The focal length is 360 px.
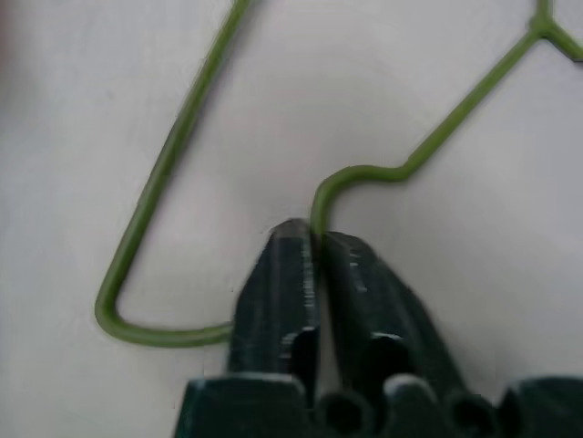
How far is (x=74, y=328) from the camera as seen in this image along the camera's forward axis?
91mm

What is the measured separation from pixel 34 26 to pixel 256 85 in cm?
6.6

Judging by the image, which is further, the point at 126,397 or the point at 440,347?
the point at 126,397

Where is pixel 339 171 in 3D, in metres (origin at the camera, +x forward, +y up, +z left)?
(0.105, 0.014, -0.015)

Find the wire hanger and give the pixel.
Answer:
[168,155]

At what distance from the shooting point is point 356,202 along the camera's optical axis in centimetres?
10.4

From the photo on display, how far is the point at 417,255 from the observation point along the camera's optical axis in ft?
0.34

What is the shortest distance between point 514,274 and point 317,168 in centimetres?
6.5

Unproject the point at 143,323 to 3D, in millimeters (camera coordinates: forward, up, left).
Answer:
(92, -27, 37)

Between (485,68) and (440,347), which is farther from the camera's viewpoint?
(485,68)

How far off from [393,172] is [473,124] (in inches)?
1.27

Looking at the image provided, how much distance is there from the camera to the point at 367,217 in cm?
10.3

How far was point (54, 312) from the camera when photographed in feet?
0.30

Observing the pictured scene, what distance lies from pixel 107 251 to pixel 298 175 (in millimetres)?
55

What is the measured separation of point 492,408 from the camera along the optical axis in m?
0.06

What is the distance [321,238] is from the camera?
0.327 ft

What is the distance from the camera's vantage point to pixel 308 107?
0.11 meters

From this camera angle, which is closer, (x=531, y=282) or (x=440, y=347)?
(x=440, y=347)
